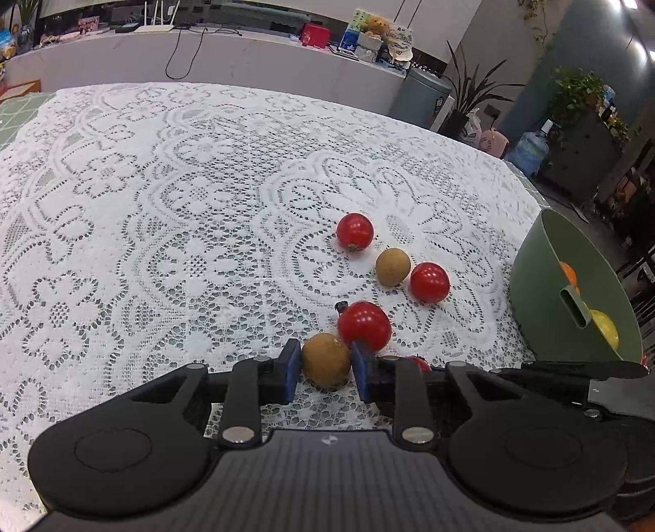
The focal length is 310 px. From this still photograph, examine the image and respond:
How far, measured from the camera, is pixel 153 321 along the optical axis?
15.1 cm

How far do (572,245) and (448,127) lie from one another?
1.876 m

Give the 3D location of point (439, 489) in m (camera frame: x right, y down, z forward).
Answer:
(0.020, 0.040, 0.043)

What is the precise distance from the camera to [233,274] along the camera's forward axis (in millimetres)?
190

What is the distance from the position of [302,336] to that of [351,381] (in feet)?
0.129

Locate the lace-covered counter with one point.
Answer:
[164, 213]

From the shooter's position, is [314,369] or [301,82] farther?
[301,82]

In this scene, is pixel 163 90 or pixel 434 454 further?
pixel 163 90

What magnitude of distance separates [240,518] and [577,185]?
3.679 meters

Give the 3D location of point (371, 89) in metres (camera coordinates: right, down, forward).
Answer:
(0.240, -1.030, 1.487)

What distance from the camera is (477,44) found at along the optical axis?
1.462 metres

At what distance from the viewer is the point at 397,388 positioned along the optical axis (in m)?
0.083

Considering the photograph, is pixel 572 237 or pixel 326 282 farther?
pixel 572 237

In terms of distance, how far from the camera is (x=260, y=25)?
1283 millimetres

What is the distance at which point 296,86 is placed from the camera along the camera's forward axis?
1397mm

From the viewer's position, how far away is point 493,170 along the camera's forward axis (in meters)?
0.527

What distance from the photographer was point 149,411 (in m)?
0.061

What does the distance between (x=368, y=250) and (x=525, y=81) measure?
2598 mm

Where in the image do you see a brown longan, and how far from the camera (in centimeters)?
(326, 360), 14.3 centimeters
